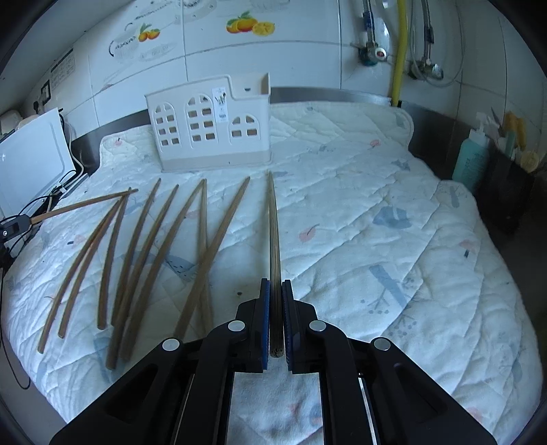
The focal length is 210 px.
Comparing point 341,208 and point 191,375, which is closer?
point 191,375

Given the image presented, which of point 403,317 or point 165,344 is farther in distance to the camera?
point 403,317

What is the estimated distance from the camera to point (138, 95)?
363 mm

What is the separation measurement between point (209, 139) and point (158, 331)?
0.857ft

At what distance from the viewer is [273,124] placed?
1.261ft

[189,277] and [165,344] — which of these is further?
[189,277]

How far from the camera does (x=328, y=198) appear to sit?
9.03 inches

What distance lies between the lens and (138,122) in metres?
0.391

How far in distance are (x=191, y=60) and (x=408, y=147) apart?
52.1cm

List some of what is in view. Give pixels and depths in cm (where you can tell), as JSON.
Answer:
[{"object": "teal bottle", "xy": [474, 159]}, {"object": "dark holder", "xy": [506, 192]}, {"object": "white utensil holder", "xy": [210, 125], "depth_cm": 26.4}]

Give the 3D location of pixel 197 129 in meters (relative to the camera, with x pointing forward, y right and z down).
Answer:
(0.269, -0.111, -0.151)

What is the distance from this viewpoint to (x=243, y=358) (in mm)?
66

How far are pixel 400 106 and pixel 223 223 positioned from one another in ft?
1.417

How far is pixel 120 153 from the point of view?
420mm

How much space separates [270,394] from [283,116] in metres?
0.428

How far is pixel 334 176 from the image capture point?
0.270 meters

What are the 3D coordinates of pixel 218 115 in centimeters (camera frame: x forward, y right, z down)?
(25.5, -7.6, -16.4)

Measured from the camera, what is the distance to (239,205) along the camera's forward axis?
0.739 ft
